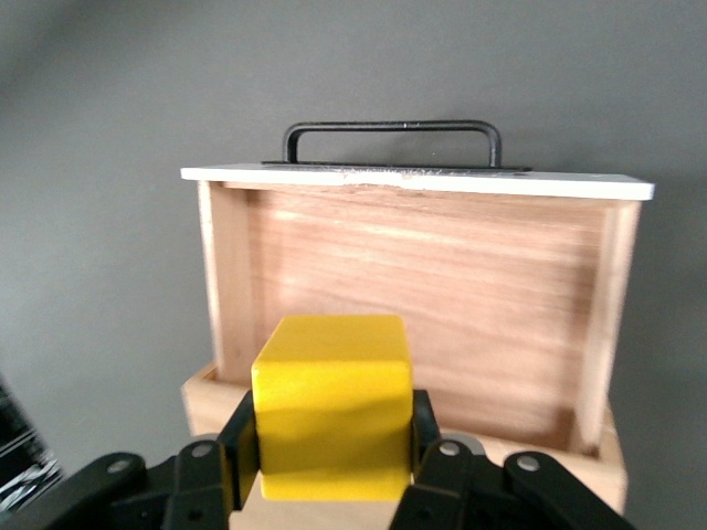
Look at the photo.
* **closest to lens, the open drawer or the block:** The block.
* **the block span across:** 5.0 centimetres.
* **the block at [331, 406] to the open drawer at [420, 298] straight line:** 23.5 centimetres.
